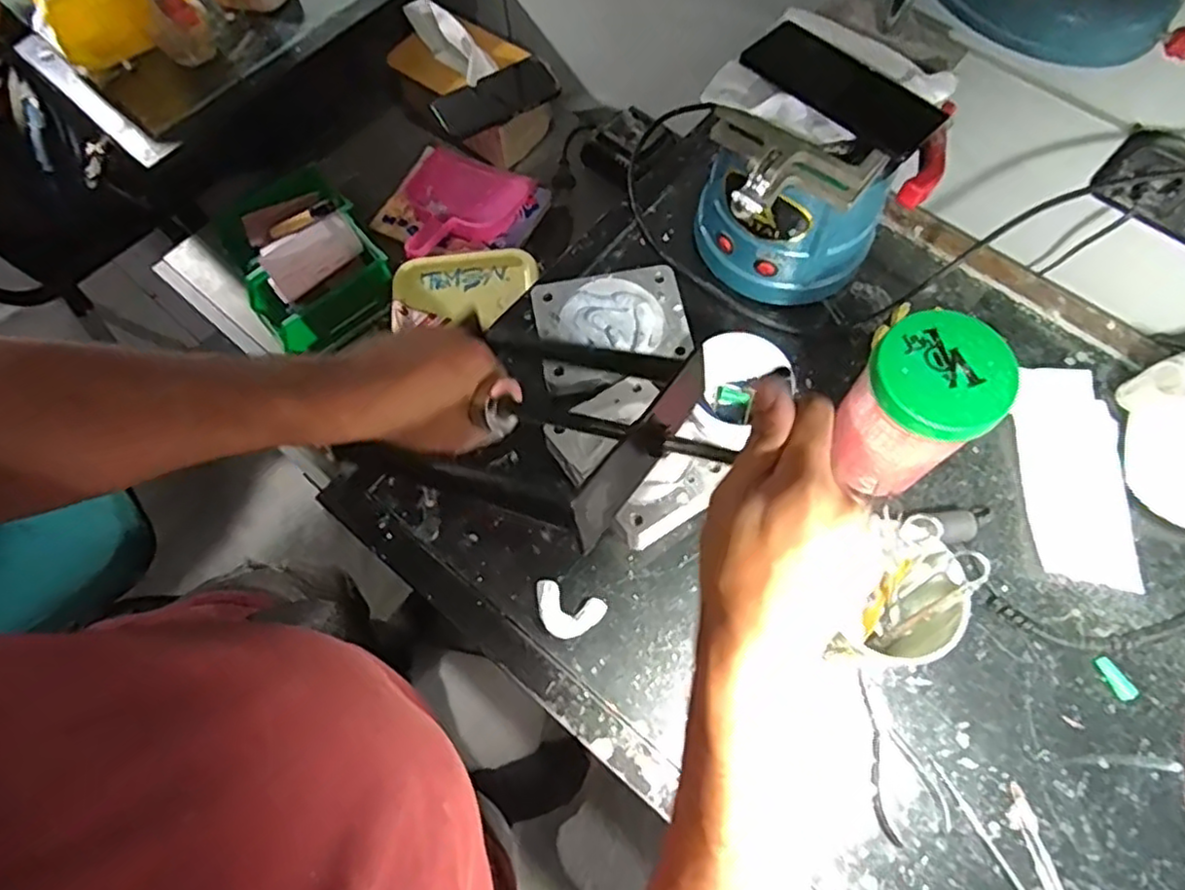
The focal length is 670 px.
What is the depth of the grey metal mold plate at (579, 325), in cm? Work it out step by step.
Edges: (538, 334), (684, 307)
Physical size ≈ 14.4 cm
Apparent size = √((684 - 538)² + (334 - 307)²) = 148 px
Depth = focal length · physical size / apparent size = 670 · 14.4 / 148 = 65.2 cm
